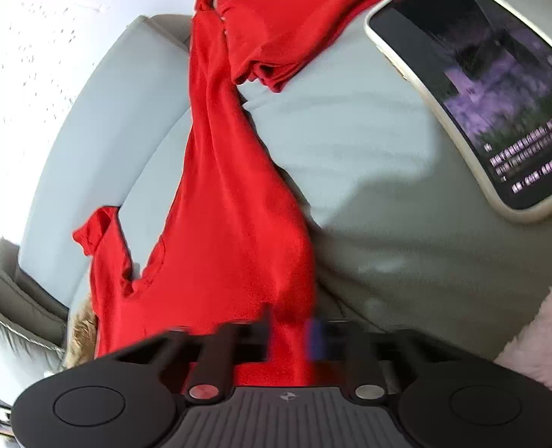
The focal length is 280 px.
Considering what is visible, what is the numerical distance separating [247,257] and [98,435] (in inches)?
6.64

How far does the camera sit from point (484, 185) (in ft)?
0.326

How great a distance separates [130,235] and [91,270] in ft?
0.680

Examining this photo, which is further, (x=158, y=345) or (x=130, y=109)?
(x=130, y=109)

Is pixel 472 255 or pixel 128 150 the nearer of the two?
pixel 472 255

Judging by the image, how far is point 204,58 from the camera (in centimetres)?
40.3

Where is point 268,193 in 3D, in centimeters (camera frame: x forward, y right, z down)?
(20.4, -0.5, -2.2)

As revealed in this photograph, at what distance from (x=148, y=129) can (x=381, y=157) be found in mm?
556

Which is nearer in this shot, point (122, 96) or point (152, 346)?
point (152, 346)

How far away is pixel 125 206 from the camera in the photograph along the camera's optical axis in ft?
1.866

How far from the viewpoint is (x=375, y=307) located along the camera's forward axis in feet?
0.463

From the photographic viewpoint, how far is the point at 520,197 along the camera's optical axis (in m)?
0.085

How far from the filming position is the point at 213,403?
0.174 ft

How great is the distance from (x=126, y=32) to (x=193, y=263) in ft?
1.855

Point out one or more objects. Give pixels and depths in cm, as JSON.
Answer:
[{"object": "phone", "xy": [487, 96], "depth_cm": 9.6}, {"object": "red sweater", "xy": [224, 218], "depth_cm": 24.3}]

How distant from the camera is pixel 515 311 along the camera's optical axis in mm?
88

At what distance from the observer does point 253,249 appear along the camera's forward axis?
0.665 feet

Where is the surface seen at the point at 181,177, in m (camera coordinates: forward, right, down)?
(0.402, -0.141, -0.070)
